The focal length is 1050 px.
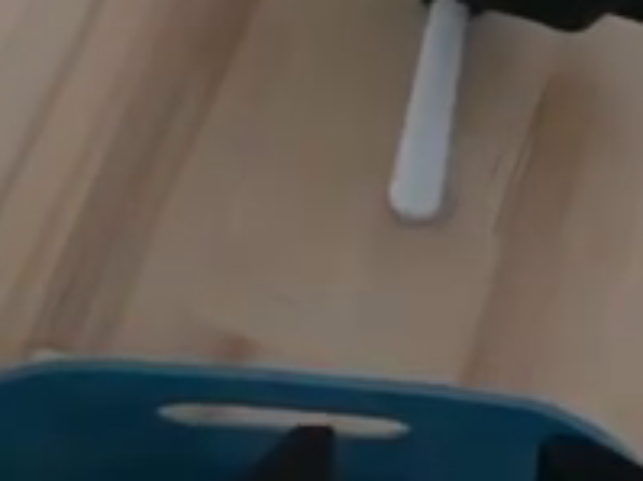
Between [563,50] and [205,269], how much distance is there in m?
0.162

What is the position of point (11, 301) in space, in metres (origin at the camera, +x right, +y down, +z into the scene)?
(-0.099, 0.020, 0.338)

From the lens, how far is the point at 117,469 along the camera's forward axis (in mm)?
295

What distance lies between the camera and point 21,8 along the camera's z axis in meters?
0.369

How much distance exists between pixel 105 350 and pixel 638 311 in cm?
18.7

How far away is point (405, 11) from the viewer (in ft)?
1.289

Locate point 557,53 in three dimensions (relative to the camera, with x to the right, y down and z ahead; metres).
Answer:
(0.090, -0.070, 0.398)

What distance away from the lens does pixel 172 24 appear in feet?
1.235

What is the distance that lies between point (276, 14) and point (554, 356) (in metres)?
0.158

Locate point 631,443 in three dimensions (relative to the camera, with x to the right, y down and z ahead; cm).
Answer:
(10.8, 7.1, 35.7)

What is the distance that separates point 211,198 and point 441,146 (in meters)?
0.084

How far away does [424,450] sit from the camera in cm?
26.3

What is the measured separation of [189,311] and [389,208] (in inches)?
3.11

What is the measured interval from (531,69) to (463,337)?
0.354 feet

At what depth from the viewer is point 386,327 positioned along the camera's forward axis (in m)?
0.355

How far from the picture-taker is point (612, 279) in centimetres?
37.5

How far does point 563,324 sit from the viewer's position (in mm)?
366

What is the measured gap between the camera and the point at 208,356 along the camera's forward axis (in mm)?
343
